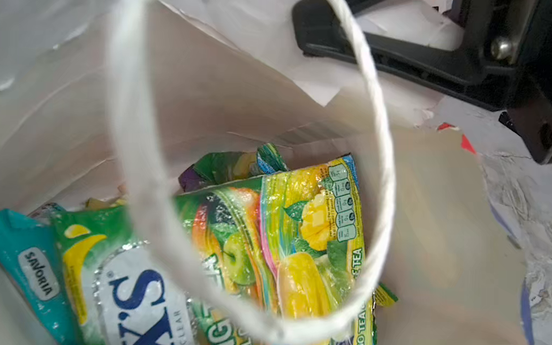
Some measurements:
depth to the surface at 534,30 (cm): 10.0
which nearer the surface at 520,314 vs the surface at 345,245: surface at 520,314
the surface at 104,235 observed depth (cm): 15.8
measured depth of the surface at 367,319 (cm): 20.7
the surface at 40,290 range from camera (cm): 17.5
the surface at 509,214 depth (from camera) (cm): 45.2
